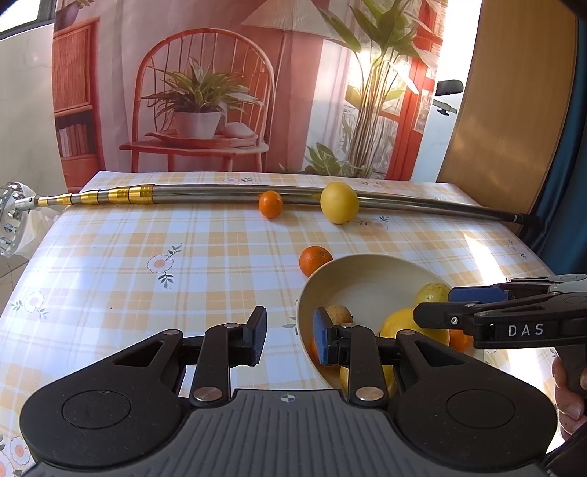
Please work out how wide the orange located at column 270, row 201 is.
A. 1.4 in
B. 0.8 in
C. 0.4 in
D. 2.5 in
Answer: A. 1.4 in
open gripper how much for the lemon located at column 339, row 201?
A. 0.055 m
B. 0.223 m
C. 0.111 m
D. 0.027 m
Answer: A. 0.055 m
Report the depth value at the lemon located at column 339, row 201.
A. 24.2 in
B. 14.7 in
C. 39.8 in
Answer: B. 14.7 in
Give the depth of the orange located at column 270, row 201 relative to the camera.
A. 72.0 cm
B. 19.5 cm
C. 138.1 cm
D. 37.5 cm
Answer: D. 37.5 cm
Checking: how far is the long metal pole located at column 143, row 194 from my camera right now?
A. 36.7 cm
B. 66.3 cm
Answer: A. 36.7 cm
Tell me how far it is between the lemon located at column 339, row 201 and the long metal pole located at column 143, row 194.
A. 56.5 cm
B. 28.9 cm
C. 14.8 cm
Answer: B. 28.9 cm
